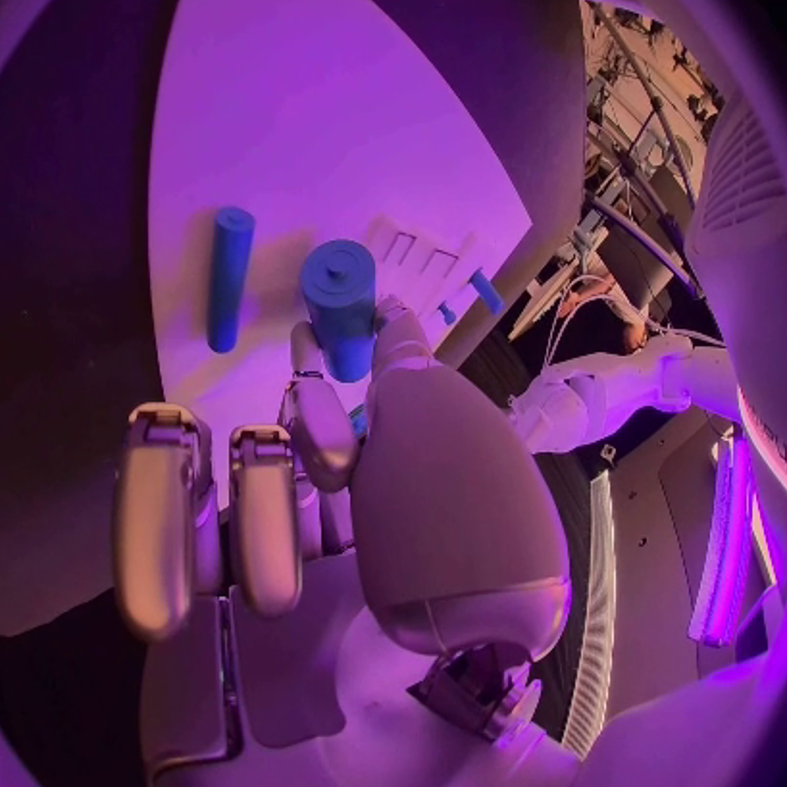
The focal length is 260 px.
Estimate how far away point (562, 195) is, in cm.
26.9
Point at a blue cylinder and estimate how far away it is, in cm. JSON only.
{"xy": [233, 228], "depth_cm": 7.1}
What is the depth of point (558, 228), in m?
0.383
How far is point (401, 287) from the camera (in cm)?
16.6
